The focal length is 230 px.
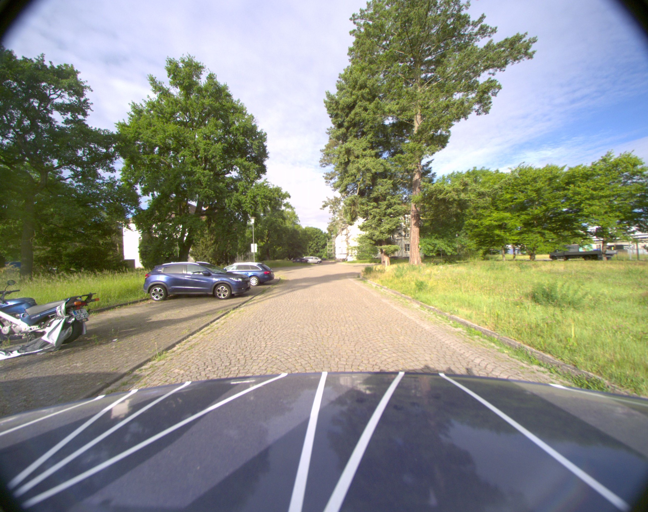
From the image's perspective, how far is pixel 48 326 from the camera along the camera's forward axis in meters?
4.31

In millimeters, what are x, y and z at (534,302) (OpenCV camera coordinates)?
(5339, 1117, 5813)

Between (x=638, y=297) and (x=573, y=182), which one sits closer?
(x=638, y=297)

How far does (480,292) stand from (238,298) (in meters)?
9.32

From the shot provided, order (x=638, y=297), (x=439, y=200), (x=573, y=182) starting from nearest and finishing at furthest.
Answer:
(x=638, y=297)
(x=439, y=200)
(x=573, y=182)

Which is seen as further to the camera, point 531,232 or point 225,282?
point 531,232

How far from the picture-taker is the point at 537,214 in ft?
74.3

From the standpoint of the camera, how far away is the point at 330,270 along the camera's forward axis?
90.2 ft

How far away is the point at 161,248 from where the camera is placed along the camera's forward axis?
2641 cm

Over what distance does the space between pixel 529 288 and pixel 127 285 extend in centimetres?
1649

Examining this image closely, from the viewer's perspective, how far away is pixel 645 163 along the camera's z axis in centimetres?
1990

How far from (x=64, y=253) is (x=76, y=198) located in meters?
11.0

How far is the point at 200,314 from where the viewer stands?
7.59 meters

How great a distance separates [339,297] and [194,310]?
543cm

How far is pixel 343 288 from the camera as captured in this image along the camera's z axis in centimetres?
1201

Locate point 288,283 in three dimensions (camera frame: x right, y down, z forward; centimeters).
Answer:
(-259, 177, 1593)

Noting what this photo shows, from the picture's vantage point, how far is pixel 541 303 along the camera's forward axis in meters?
5.49

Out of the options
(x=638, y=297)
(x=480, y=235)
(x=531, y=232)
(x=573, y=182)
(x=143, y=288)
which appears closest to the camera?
(x=638, y=297)

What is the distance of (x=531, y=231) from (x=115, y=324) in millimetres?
35649

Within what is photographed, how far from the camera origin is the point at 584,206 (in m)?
20.1

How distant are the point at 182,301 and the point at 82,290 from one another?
10.4ft

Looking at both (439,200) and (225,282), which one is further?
(439,200)

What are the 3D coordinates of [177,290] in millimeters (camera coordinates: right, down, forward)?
(-6021, 1292, 9299)
